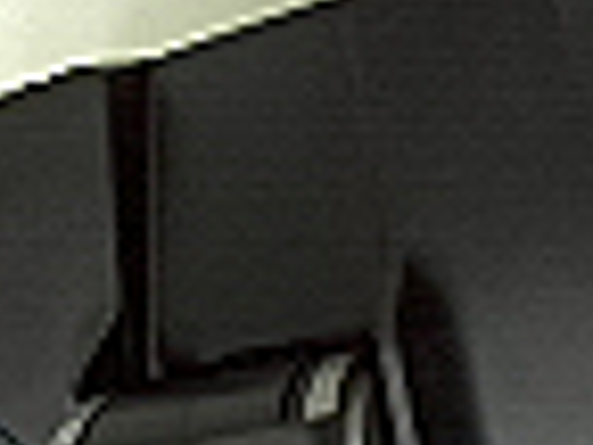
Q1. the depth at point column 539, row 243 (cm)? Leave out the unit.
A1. 39.4

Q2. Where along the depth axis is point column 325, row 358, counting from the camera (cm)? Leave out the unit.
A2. 38.0

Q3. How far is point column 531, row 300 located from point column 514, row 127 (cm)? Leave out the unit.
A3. 9.7

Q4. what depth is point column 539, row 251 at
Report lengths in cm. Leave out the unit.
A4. 39.3

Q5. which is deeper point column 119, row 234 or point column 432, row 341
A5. point column 119, row 234

